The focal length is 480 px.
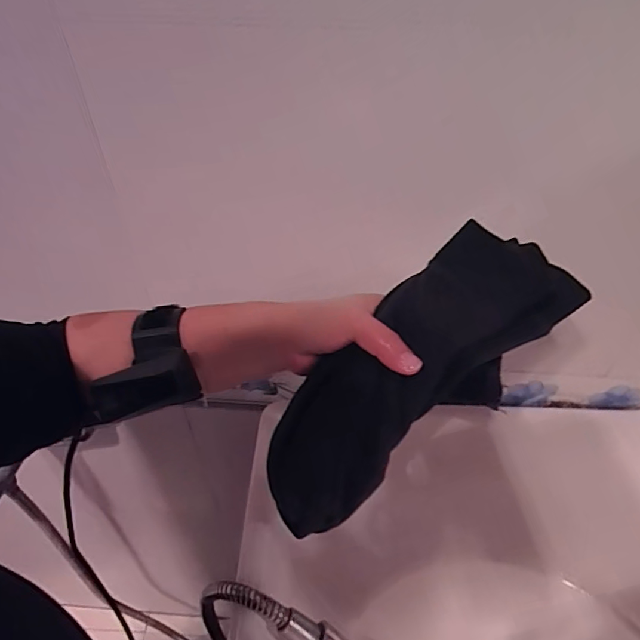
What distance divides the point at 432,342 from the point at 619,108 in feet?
0.611

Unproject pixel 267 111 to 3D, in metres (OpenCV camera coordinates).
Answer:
(-0.030, -0.117, 0.269)

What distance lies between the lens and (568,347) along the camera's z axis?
17.95 inches

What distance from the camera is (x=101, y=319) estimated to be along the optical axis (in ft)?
1.210

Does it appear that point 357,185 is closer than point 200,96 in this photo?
No

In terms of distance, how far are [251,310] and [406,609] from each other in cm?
32.2

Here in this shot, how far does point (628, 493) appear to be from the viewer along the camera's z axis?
18.68 inches

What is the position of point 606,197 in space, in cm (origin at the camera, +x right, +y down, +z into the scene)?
(21.1, -9.0, 35.3)

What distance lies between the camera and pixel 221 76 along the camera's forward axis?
0.798 ft

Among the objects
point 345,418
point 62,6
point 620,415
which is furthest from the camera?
point 620,415

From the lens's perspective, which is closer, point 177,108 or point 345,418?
point 177,108

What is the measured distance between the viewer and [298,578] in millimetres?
421

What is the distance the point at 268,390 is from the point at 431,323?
0.286m

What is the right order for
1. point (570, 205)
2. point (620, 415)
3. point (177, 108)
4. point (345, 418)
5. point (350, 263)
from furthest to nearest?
point (620, 415), point (350, 263), point (570, 205), point (345, 418), point (177, 108)

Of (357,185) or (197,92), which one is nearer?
(197,92)

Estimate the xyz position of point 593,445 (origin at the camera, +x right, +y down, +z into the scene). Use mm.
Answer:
(282, 130, 497)

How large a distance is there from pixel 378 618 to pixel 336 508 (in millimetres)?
159

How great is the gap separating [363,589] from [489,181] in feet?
1.175

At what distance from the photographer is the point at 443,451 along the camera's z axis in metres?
0.503

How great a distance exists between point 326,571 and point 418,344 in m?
0.247

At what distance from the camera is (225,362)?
35.3cm

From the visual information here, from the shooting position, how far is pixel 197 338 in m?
0.348

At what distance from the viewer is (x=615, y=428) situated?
50.1cm
